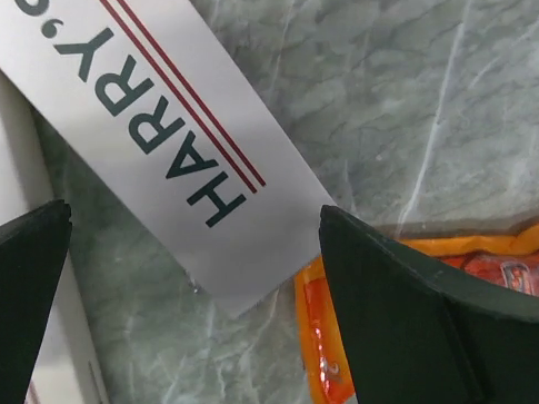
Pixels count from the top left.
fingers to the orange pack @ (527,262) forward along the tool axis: 7 mm
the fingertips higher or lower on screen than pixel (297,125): lower
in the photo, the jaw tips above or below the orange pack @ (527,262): above
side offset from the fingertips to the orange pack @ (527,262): right 144 mm
